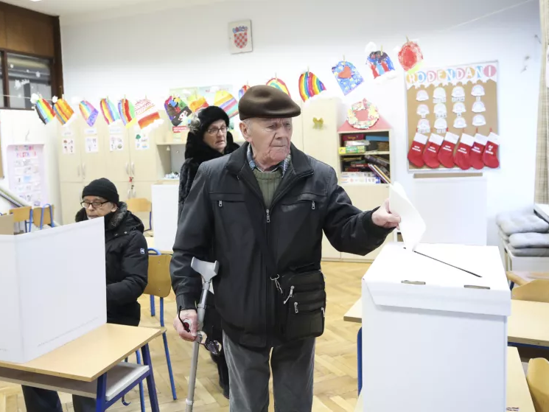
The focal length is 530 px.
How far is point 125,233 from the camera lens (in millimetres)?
2796

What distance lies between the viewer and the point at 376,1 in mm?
6618

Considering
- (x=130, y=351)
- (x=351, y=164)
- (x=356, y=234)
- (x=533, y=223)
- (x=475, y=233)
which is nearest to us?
(x=356, y=234)

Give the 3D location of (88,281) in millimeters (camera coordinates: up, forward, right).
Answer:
(-315, 2183, -782)

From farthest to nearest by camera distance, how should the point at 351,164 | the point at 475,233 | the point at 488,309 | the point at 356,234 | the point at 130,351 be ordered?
the point at 351,164 → the point at 475,233 → the point at 130,351 → the point at 356,234 → the point at 488,309

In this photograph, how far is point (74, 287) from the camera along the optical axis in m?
2.11

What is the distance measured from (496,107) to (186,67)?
4200 mm

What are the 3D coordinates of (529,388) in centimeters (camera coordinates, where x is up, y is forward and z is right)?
(-55, 161, 77)

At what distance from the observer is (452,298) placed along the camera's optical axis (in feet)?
3.59

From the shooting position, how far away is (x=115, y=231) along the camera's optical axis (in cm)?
280

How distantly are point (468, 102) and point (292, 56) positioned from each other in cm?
232

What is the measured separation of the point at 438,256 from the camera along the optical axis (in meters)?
1.35

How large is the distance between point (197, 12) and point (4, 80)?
2885mm

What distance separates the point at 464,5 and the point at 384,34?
0.96m

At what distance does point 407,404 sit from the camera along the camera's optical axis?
1.19 m

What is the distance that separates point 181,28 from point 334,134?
288 cm

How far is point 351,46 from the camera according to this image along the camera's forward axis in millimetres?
6781

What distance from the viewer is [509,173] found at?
630 cm

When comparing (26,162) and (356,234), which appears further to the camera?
(26,162)

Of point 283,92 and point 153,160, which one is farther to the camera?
point 153,160

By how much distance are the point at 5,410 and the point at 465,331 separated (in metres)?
2.81

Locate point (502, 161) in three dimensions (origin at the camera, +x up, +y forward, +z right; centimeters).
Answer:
(53, 630, 269)

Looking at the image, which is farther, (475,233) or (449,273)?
(475,233)
